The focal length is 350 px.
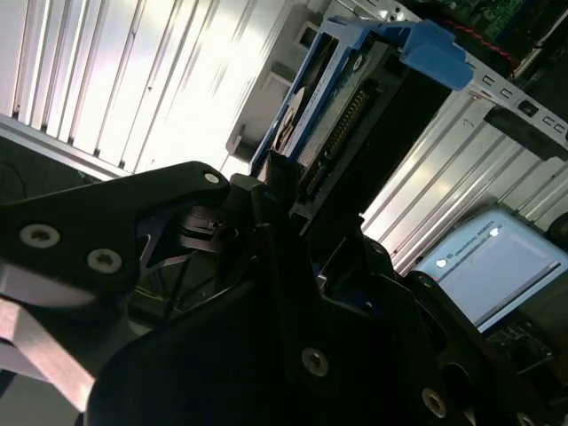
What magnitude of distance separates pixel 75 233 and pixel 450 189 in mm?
584

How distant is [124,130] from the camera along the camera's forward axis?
52.3 cm

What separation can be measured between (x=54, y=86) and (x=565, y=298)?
7.456 feet

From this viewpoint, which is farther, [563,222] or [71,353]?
[563,222]

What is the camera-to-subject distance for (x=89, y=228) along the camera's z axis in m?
0.073

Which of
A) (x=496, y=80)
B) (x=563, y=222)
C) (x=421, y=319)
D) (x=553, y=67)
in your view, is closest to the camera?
(x=421, y=319)

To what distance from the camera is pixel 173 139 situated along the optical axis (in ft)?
1.736

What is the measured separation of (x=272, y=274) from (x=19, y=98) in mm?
590

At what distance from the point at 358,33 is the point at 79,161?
1.772 feet

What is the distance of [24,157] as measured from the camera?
146.7cm

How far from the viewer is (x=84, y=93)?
1.622 feet

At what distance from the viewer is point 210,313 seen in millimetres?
72

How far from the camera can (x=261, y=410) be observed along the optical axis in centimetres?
6.0

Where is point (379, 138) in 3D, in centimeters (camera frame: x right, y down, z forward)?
(3.0, -2.3, 10.9)

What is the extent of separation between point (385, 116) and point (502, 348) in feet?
7.620

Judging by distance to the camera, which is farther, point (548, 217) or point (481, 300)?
point (481, 300)

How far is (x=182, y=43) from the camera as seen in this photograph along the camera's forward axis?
0.457 m

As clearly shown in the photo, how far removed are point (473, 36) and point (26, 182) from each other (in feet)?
5.832

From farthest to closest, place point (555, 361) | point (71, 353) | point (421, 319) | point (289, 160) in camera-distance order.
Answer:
point (555, 361), point (289, 160), point (421, 319), point (71, 353)

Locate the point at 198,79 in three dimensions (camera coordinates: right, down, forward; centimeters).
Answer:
(-11.5, -18.1, 48.1)

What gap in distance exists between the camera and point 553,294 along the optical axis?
176.5cm

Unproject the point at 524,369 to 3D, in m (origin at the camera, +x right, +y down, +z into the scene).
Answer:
(1.388, 0.905, 1.989)
